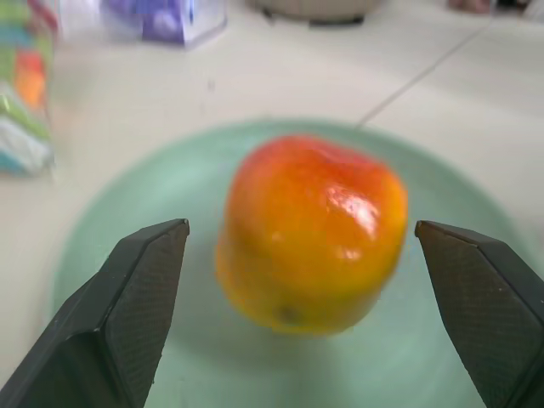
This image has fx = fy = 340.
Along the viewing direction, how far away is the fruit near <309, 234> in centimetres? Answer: 9.0 cm
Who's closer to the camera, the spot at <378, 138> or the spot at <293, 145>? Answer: the spot at <293, 145>
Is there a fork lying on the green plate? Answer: No, there isn't.
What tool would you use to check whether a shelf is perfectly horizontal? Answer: A spirit level.
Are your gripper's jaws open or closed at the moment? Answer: Open.
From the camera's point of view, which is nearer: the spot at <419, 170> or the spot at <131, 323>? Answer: the spot at <131, 323>
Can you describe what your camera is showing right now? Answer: A shiny red and yellow-orange fruit, possibly a toy one, sits on a pale green plate between my two dark gripper fingers. The plate rests on a whitish surface with a thin seam running across it. Blurry items, including colorful packaging on the left and something purple and white, are in the background.
